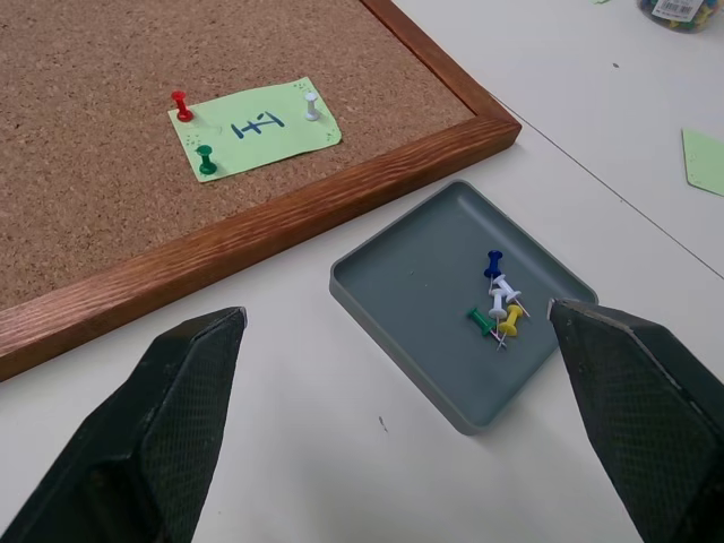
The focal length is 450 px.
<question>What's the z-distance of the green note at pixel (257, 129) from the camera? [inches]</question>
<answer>around 8.6 inches</answer>
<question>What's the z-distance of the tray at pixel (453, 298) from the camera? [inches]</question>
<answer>around 7.9 inches</answer>
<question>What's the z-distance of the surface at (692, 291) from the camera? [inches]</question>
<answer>around 9.1 inches</answer>
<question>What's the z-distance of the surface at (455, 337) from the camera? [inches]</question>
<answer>around 7.6 inches</answer>
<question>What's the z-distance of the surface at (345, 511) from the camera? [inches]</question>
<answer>around 6.1 inches</answer>
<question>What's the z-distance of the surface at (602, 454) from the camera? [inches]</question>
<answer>around 3.2 inches</answer>
